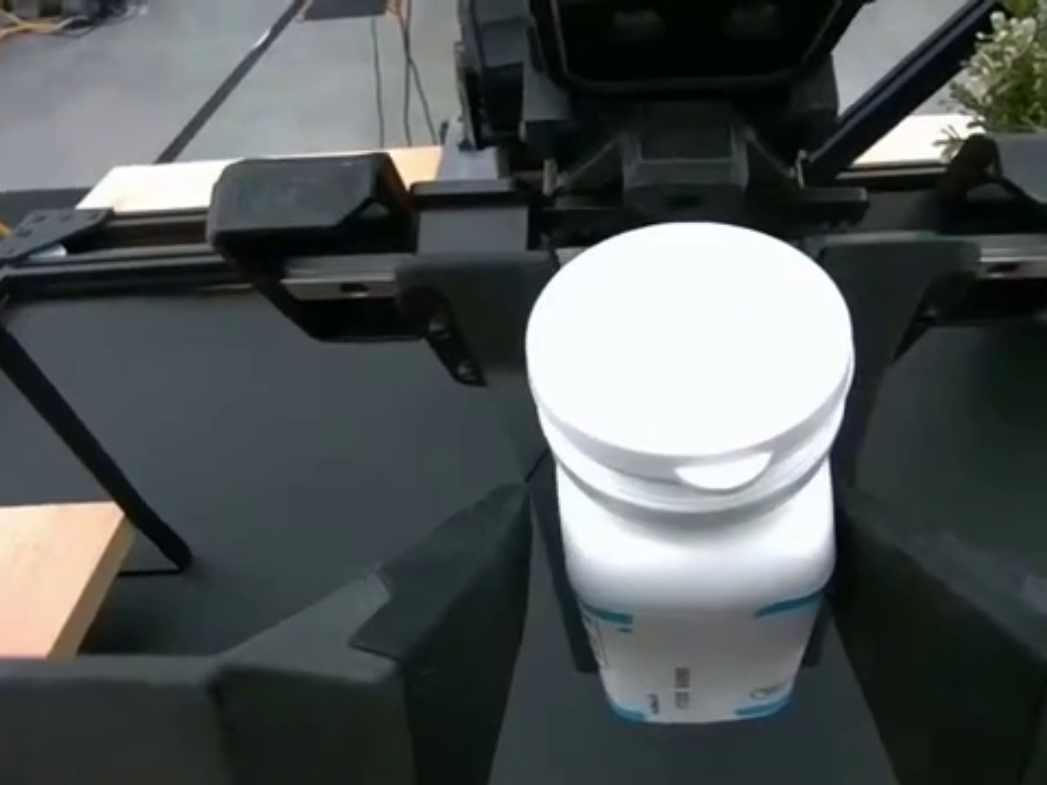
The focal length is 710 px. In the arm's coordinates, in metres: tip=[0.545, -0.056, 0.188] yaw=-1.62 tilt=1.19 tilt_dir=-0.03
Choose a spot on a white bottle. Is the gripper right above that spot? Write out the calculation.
White bottle: pixel (690, 328)
Where the gripper would land: (671, 522)
Gap right in the picture ≈ 0.002 m
Gap up in the picture ≈ -0.001 m
Picture right, in the arm's axes = (cos(yaw), sin(yaw)) = (cos(-1.62), sin(-1.62)) = (-0.049, -0.999)
Picture up, in the arm's axes = (-sin(yaw), cos(yaw)) = (0.999, -0.049)
Move = gap right × picture right + gap up × picture up = 0.002 × (-0.049, -0.999) + (-0.001) × (0.999, -0.049) = (-0.001, -0.002) m
New position = tip + move = (0.545, -0.056) + (-0.001, -0.002) = (0.544, -0.058) m
Length of the move = √((-0.001)² + (-0.002)²) = 0.002 m
Lined up (within 0.02 m)? 0.002 < 0.02, so yes
